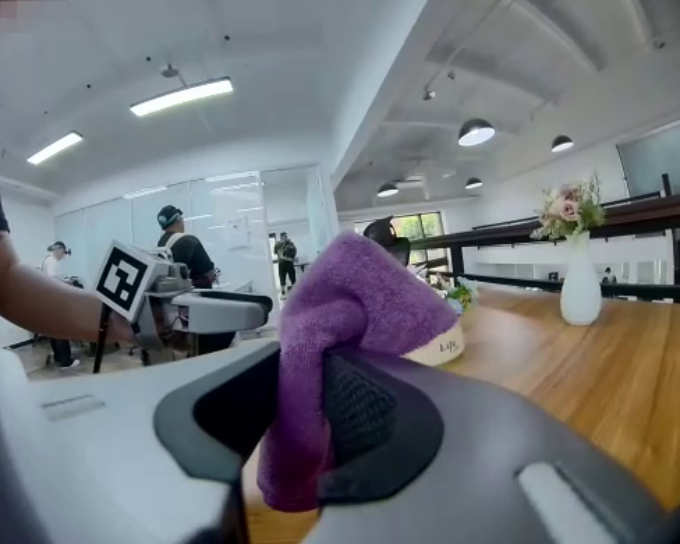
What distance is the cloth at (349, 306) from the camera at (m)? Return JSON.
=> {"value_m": 0.10}
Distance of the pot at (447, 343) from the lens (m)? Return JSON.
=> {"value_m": 0.41}
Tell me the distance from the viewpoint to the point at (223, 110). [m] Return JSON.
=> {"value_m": 2.39}
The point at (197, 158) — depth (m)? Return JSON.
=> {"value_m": 2.49}
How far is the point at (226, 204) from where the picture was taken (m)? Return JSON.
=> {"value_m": 2.69}
